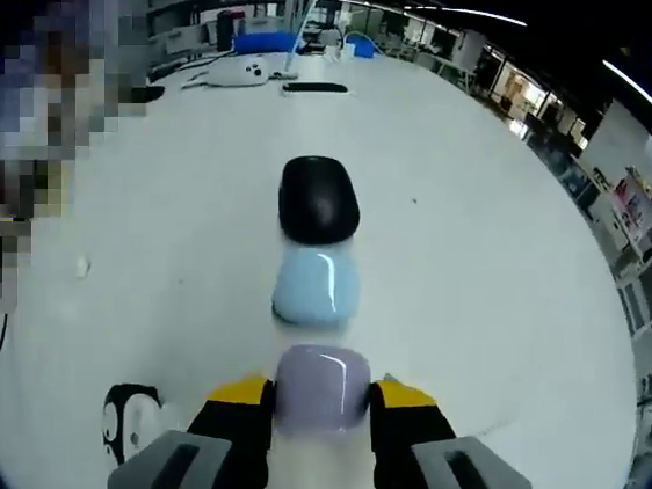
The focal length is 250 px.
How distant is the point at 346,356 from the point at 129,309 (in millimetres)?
151

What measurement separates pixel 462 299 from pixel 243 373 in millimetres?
166

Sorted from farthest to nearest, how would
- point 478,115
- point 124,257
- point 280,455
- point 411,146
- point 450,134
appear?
point 478,115 > point 450,134 > point 411,146 > point 124,257 > point 280,455

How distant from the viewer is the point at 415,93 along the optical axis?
528 millimetres

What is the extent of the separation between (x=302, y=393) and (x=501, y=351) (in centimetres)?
16.0

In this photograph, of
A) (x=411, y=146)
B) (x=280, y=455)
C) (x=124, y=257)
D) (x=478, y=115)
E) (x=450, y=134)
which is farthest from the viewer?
(x=478, y=115)

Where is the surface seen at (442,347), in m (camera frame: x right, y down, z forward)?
(0.081, 0.069, 0.144)

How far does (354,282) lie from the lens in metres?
0.14

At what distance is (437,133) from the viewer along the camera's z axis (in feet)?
1.18

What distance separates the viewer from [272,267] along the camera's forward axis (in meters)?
0.17

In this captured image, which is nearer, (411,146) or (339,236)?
(339,236)

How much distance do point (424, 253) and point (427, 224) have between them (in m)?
0.04

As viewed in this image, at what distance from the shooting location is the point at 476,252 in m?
0.20

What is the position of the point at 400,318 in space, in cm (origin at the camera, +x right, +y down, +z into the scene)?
(5.0, 4.9, 15.4)

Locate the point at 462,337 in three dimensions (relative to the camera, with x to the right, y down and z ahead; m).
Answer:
(0.100, 0.066, 0.149)

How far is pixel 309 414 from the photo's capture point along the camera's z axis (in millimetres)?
92

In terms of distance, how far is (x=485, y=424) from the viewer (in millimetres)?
109

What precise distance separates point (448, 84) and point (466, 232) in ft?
3.43

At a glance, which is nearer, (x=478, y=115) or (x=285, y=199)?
(x=285, y=199)

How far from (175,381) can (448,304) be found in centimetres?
19.5

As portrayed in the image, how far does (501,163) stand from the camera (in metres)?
0.36

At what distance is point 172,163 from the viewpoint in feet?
0.74

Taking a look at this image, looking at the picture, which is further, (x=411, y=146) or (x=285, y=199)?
(x=411, y=146)
